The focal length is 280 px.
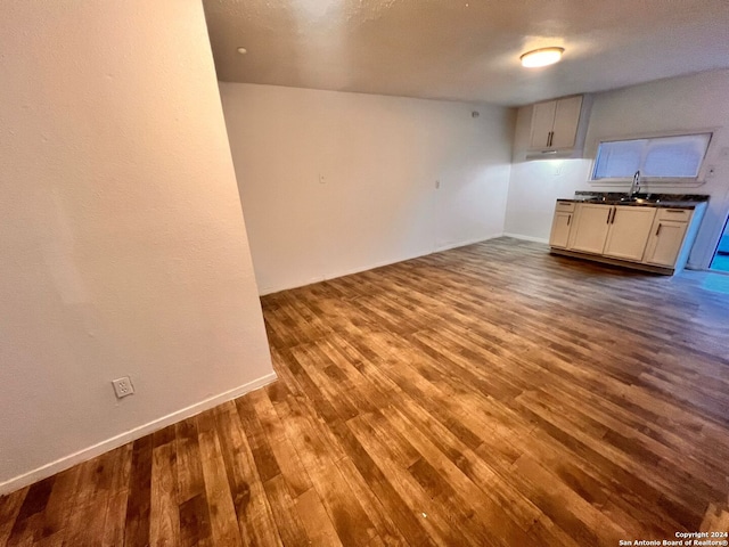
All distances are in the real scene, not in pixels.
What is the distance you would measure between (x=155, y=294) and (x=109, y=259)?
0.26 meters

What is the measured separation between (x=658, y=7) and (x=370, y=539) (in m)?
3.40

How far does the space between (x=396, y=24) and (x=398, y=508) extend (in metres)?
2.85

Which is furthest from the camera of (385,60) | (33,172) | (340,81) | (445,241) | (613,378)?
(445,241)

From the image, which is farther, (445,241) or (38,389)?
(445,241)

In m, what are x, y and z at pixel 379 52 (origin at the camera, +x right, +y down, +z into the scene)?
(0.13, -1.89, 2.41)

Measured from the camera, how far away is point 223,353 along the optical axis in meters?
1.84

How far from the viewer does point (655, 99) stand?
371 centimetres

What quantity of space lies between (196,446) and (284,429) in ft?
1.58

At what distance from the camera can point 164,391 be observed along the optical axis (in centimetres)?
168

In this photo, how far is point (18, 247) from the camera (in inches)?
47.8

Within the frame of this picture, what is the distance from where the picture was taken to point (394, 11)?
1783 millimetres

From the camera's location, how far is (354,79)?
3084 millimetres

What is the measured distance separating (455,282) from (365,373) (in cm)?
214

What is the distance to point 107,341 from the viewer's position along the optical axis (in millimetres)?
1468

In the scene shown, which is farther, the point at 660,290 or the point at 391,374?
the point at 660,290

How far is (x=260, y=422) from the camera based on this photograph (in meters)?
1.72

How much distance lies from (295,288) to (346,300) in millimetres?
838

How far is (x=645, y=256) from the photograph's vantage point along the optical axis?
3.71 meters

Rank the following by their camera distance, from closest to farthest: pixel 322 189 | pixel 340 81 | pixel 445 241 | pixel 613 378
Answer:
pixel 613 378 < pixel 340 81 < pixel 322 189 < pixel 445 241

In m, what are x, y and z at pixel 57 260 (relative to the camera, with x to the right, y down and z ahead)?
(-1.41, -0.06, 1.29)

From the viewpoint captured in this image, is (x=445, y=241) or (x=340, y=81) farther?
(x=445, y=241)

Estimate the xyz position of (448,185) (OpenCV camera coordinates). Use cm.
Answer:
(146, -154, 488)
